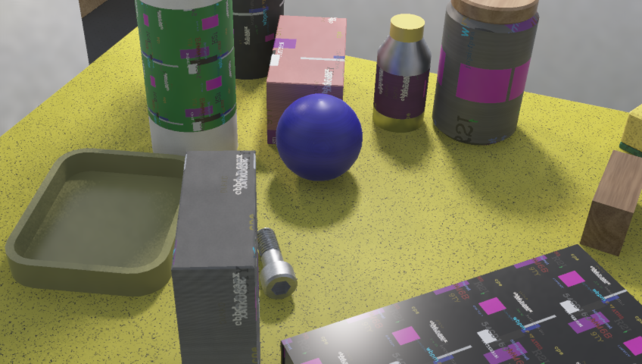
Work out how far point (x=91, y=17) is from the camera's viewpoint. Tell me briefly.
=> I'd estimate 2357 mm.
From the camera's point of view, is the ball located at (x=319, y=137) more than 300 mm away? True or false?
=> true
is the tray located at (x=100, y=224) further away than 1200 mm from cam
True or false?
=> false
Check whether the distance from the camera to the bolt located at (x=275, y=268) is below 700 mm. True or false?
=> true
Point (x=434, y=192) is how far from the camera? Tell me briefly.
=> The camera is 679 mm from point (x=434, y=192).
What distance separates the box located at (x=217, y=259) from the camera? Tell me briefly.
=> It's about 368 mm away.
